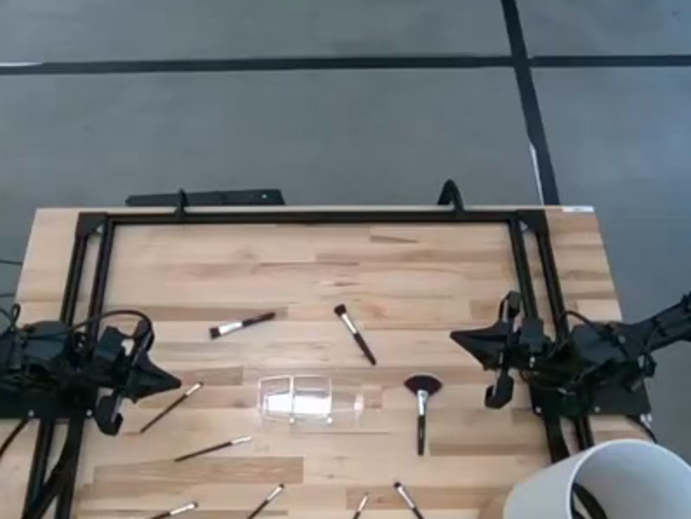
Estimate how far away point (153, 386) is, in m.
0.848
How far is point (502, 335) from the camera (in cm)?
85.9
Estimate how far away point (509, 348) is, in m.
0.866
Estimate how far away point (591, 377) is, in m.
0.893
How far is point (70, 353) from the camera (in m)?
0.815
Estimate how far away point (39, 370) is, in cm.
86.4
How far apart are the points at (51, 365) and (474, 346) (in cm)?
63.6
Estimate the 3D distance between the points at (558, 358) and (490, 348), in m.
0.100
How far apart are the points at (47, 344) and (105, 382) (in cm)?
10.9
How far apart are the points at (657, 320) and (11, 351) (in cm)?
101.1
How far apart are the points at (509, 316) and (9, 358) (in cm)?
78.4
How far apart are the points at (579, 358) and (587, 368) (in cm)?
2.7
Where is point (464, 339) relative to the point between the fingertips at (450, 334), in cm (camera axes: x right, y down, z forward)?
1.9, 0.7, -1.2
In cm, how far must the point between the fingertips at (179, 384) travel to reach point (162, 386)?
2.7
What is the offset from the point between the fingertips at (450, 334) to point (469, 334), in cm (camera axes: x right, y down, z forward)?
2.7, -0.1, -1.0
